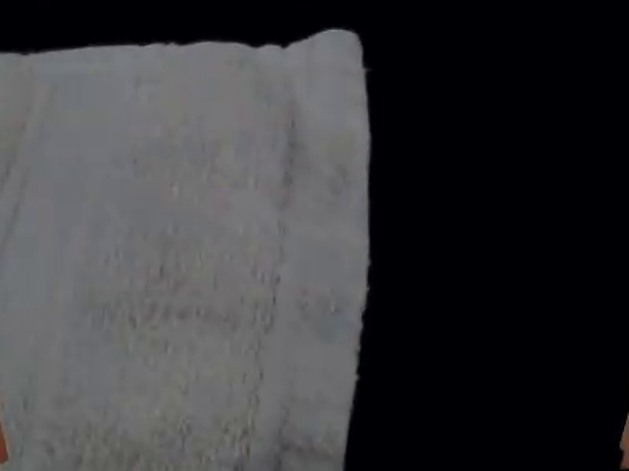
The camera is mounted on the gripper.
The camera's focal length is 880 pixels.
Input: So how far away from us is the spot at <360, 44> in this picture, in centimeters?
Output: Maybe 22 centimeters.
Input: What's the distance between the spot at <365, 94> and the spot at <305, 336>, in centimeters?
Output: Somewhere around 6 centimeters.
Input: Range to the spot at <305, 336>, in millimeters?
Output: 183 millimeters.
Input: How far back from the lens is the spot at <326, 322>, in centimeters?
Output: It's 18 centimeters away.
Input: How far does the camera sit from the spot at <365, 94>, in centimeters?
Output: 21 centimeters.
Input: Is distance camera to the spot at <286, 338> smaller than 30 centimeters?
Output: Yes.
